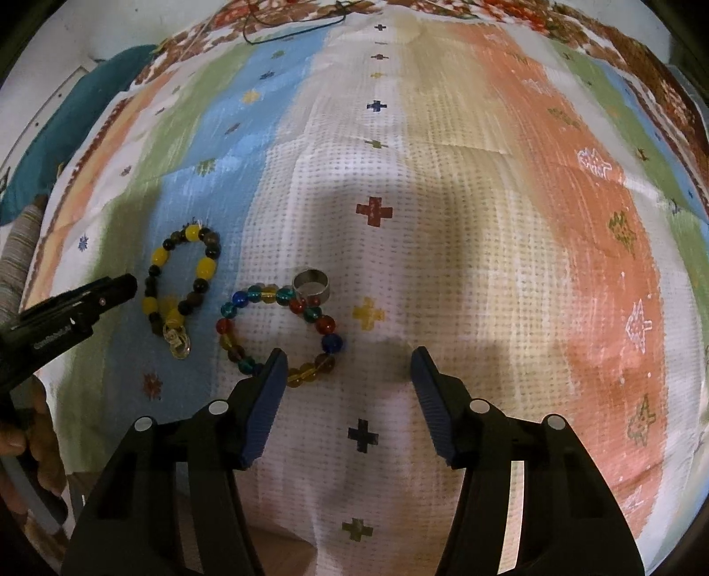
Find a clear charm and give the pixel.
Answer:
(177, 343)

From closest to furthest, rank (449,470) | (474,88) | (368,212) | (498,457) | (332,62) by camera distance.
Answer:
(498,457)
(449,470)
(368,212)
(474,88)
(332,62)

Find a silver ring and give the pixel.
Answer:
(312, 286)

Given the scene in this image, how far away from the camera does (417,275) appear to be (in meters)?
0.13

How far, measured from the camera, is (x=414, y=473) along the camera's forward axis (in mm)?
101

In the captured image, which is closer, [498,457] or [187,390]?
[498,457]

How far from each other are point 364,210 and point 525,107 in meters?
0.20

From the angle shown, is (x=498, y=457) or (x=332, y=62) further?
(x=332, y=62)

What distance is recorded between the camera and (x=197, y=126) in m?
0.22

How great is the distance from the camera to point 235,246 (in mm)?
157

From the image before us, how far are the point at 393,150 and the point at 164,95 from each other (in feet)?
1.49

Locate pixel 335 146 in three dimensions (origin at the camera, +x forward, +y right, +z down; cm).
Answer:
(16.8, -1.3, -9.8)

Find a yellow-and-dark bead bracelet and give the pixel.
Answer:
(181,288)

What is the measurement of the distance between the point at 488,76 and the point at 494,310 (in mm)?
249

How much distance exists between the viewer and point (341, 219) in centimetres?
14.7

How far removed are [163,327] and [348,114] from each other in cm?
20.4

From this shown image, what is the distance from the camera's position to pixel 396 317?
12.6cm

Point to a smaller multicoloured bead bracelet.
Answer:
(278, 334)

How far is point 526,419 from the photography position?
102 mm

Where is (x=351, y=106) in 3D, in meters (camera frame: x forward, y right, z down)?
(0.186, -0.002, -0.149)

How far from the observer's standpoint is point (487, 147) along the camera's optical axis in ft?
0.50
